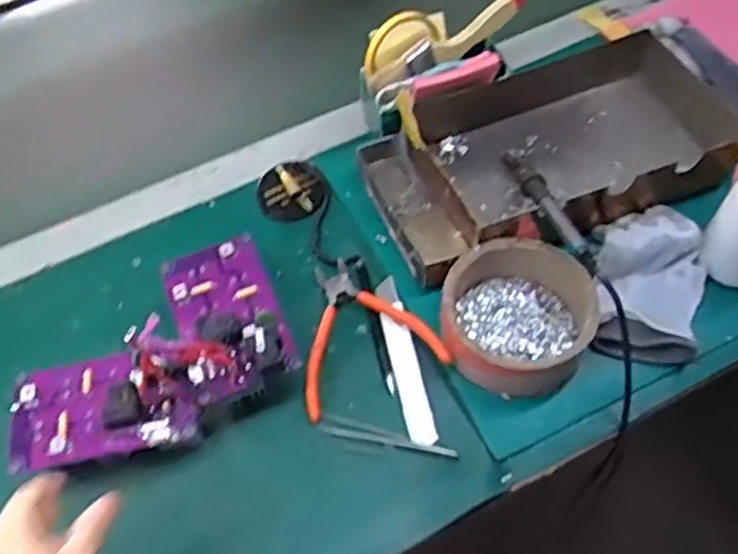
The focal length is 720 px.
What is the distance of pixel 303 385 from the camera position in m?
0.609

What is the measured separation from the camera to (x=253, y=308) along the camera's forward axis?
23.30 inches

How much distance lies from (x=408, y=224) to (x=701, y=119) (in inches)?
12.72

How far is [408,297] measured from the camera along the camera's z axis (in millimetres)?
644

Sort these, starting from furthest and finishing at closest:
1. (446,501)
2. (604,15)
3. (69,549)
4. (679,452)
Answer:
1. (679,452)
2. (604,15)
3. (446,501)
4. (69,549)

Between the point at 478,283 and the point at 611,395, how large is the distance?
0.149 metres

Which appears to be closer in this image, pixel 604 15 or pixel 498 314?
pixel 498 314

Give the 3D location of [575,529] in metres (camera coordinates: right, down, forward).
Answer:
(0.331, 0.406, 1.163)

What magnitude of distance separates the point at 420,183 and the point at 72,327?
1.153 feet

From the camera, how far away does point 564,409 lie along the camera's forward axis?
23.19 inches

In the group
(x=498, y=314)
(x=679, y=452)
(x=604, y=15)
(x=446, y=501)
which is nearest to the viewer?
(x=446, y=501)

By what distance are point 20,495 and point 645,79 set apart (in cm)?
67.7

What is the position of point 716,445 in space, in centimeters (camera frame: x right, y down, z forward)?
(54.1, 26.2, 113.2)

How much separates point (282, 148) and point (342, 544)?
1.349 ft

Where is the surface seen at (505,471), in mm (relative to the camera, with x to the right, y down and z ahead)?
(106, 151, 562)

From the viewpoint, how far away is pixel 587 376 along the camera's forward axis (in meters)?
0.600

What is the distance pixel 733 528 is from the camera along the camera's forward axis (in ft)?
3.839

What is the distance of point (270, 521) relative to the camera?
550 millimetres

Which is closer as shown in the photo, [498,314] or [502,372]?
[502,372]

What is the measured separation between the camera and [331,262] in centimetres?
67.7

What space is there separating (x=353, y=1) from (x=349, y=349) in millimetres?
835

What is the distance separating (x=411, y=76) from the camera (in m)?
0.690

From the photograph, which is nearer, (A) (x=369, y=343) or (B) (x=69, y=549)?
(B) (x=69, y=549)
